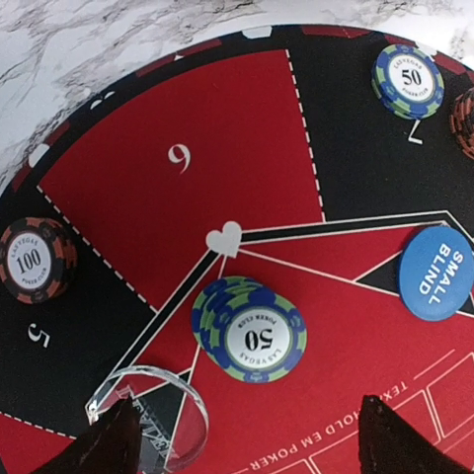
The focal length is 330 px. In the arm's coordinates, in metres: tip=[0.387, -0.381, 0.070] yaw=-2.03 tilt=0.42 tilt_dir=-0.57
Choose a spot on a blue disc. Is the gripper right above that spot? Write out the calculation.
Blue disc: at (437, 271)
Where the gripper would land: (244, 370)
Error right in the image ≈ 0.099 m
Error up in the image ≈ 0.038 m
Image right, in the arm's axes = (cos(yaw), sin(yaw)) = (cos(-2.03), sin(-2.03)) = (-0.443, -0.896)
Image up, in the arm's axes = (-sin(yaw), cos(yaw)) = (0.896, -0.443)
Move = error right × image right + error up × image up = 0.099 × (-0.443, -0.896) + 0.038 × (0.896, -0.443) = (-0.010, -0.106) m
New position = tip + move = (0.387, -0.381) + (-0.010, -0.106) = (0.377, -0.487) m
Distance to move = √((-0.010)² + (-0.106)²) = 0.106 m
Lined up (within 0.02 m)? 0.106 ≥ 0.02, so no
